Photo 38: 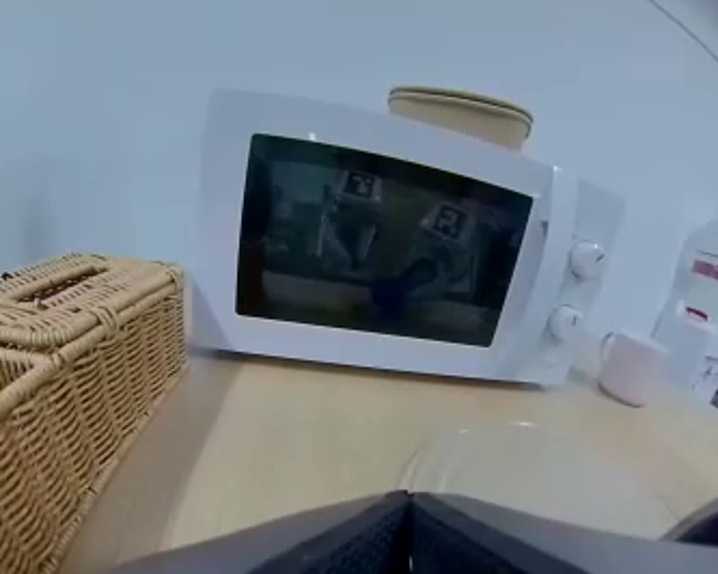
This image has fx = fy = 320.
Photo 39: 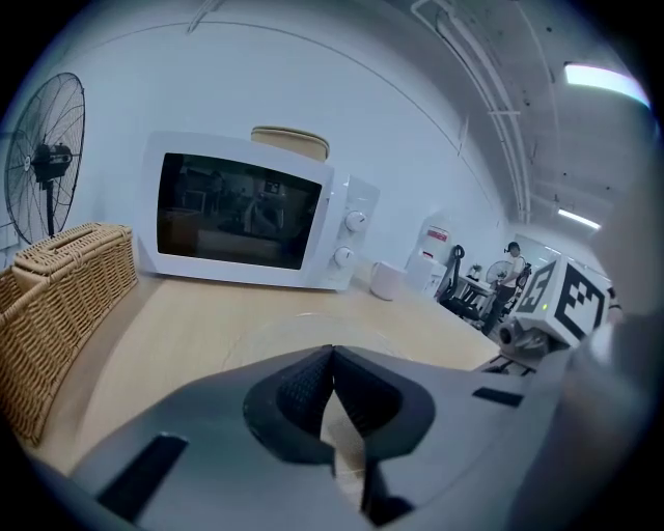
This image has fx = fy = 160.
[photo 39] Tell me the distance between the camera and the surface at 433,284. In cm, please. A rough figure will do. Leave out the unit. 140
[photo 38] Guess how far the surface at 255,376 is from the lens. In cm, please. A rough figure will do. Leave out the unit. 31
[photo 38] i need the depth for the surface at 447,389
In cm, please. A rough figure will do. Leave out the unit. 34
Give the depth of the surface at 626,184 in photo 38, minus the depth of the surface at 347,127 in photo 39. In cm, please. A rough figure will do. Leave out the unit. 17
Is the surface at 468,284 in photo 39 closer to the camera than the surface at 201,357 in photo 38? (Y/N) N.
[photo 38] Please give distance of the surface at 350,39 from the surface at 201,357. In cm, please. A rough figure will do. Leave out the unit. 100
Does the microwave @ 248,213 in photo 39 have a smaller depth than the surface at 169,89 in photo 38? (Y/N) Y.
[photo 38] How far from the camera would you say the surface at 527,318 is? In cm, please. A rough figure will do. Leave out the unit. 31
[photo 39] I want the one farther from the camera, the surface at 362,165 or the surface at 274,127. surface at 362,165
